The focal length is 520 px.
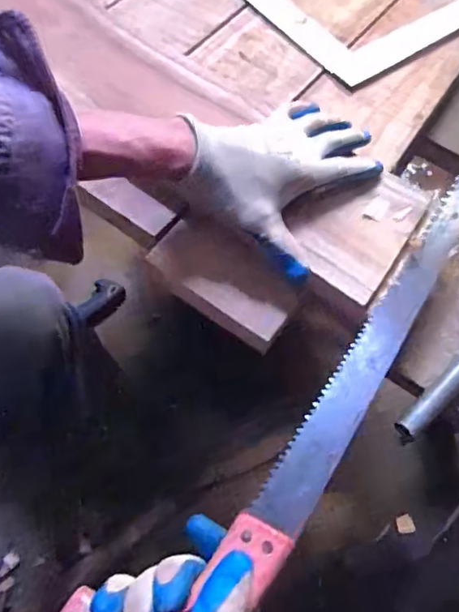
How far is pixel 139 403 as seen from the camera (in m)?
0.921

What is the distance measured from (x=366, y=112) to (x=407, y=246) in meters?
0.197

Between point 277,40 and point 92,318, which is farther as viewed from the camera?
point 92,318

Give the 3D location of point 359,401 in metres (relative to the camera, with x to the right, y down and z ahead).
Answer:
(0.096, 0.069, 0.384)

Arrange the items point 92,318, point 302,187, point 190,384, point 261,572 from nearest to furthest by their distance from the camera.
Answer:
point 261,572, point 302,187, point 190,384, point 92,318

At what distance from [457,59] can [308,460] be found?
0.517 meters

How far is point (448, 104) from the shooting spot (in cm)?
60.1

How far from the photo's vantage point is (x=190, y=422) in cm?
91.2

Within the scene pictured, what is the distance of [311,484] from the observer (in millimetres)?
365

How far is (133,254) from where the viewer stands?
39.53 inches

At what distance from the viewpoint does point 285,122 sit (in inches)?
18.54

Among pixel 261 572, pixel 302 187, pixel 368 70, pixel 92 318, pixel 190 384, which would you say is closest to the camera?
pixel 261 572

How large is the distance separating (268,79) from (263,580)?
1.604 ft

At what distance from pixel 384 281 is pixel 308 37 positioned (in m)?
0.346

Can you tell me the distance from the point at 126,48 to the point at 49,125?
0.252 m

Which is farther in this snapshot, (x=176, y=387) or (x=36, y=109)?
(x=176, y=387)

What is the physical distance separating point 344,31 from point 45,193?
1.493 ft

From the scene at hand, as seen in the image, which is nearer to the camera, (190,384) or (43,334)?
(43,334)

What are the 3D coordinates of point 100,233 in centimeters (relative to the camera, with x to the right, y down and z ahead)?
(-23.6, -13.7, 97.3)

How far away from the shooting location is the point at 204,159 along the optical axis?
40.2 centimetres

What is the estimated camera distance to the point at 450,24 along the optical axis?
62.4 centimetres

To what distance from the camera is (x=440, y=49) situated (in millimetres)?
604

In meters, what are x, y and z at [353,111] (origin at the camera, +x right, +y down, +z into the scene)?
(0.139, -0.218, 0.557)
